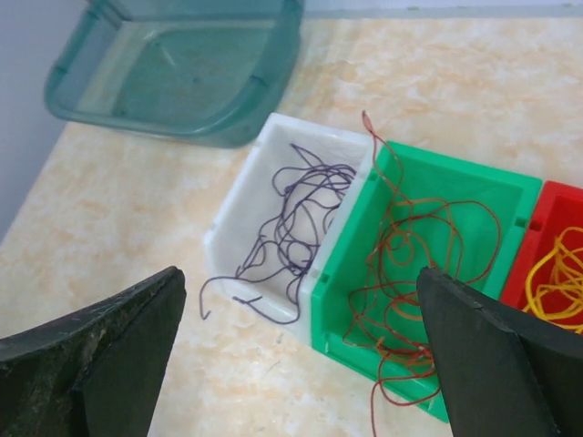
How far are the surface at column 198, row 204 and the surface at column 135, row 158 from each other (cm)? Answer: 14.7
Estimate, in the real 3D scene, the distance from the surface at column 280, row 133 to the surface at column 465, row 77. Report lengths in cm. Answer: 20.2
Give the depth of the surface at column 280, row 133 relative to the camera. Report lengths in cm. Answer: 38.2
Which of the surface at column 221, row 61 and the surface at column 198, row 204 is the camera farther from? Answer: surface at column 221, row 61
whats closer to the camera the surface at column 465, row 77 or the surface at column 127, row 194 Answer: surface at column 465, row 77
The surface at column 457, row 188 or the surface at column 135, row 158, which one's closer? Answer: surface at column 457, row 188
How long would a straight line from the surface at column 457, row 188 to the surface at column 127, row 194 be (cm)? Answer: 42.8
